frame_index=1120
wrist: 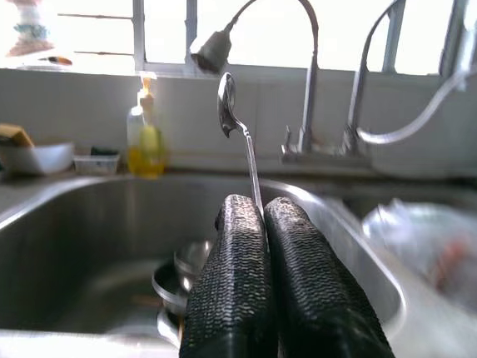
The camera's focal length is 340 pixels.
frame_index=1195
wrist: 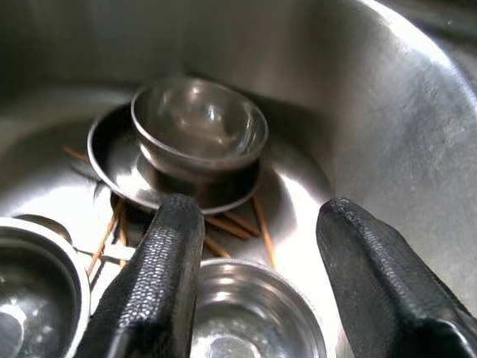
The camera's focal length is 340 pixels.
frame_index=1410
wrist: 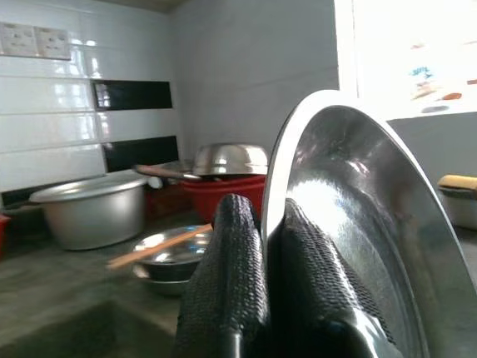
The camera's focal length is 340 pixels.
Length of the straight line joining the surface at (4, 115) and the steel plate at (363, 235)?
roughly 0.958 m
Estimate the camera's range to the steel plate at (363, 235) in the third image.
0.184 m or so.
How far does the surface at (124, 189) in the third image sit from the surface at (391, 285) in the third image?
Looks like 0.602 m.
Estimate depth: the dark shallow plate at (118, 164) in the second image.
Close to 0.347 m.
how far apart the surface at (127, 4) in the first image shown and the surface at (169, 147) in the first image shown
~0.327 m
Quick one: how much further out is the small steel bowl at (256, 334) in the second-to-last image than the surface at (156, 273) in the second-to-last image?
0.191 m.
